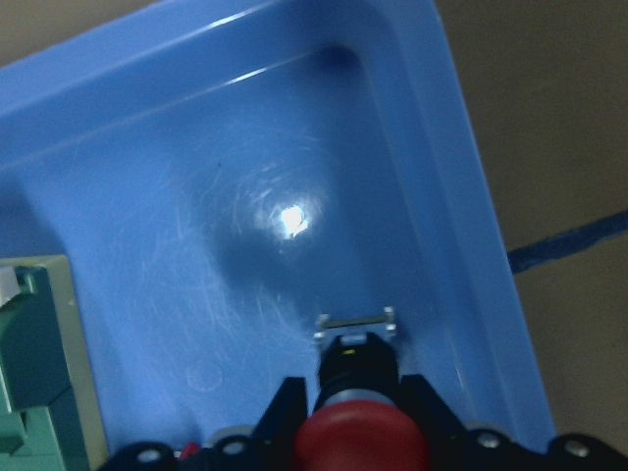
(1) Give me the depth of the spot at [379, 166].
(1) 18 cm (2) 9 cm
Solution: 1
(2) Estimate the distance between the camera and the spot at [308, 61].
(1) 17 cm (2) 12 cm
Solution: 1
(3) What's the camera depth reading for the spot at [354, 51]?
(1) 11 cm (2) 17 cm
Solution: 2
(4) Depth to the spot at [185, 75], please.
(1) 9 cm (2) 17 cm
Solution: 2
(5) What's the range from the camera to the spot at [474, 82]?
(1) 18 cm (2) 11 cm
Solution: 1
